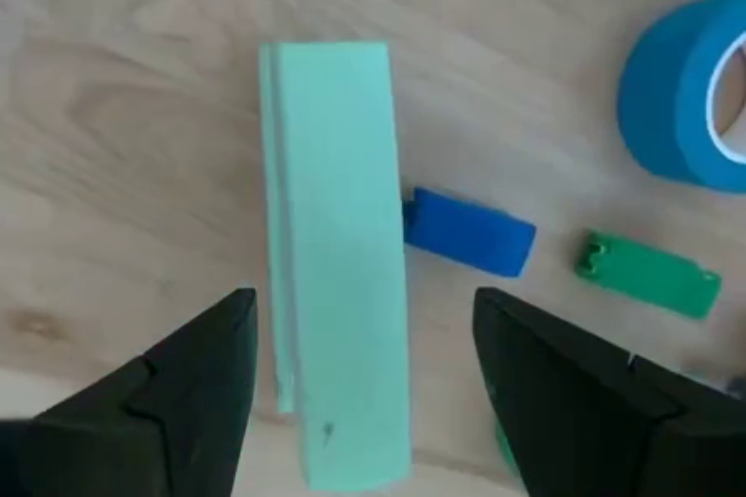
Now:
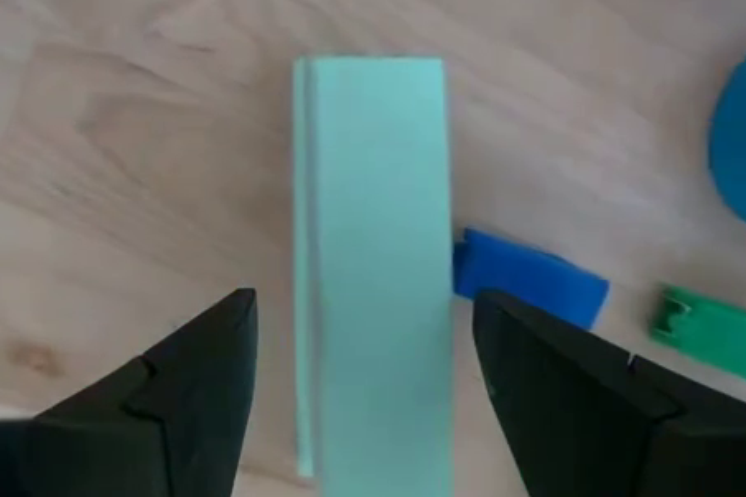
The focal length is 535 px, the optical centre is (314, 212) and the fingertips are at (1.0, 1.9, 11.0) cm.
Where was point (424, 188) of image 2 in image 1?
[377, 162]
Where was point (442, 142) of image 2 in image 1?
[389, 111]
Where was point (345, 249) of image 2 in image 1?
[313, 218]
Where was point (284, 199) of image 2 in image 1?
[256, 173]
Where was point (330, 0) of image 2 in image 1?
out of view
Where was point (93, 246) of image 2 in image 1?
[86, 221]
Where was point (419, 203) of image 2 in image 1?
[374, 176]
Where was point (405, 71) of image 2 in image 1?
[357, 55]
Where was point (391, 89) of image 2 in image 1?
[345, 72]
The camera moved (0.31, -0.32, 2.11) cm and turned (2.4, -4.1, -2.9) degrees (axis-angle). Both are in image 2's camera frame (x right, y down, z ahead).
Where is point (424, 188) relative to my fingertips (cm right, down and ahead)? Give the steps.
Same point in image 1: (377, 162)
Lens distortion: small, but the parallax is too slight for a reliable depth
Estimated depth ≈ 11.1 cm
Right of the camera = (x - centre x) × depth / focal length = (424 - 314) × 11.1 / 535 = 2.3 cm
Down from the camera = (y - centre y) × depth / focal length = (188 - 212) × 11.1 / 535 = -0.5 cm
From the fingertips = (right, down, depth) - fingertips = (2.3, -0.5, 11.1) - (1.0, 1.9, 11.0) = (1.3, -2.4, 0.1) cm
Between the fingers? no
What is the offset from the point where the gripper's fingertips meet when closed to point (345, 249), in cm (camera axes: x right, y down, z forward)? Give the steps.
Same point in image 1: (313, 218)
Lens distortion: small
Corrected for the turn = (313, 218) rotated by (-2.4, 4.1, 2.9) degrees = (350, 241)
Shift in y = 241 - 249 = -8 px, too small to triangulate
Estimated depth ≈ 11.1 cm
Right of the camera = (x - centre x) × depth / focal length = (345 - 314) × 11.1 / 535 = 0.6 cm
Down from the camera = (y - centre y) × depth / focal length = (249 - 212) × 11.1 / 535 = 0.8 cm
From the fingertips = (right, down, depth) - fingertips = (0.6, 0.8, 11.1) - (1.0, 1.9, 11.0) = (-0.4, -1.1, 0.1) cm
Between the fingers? maybe
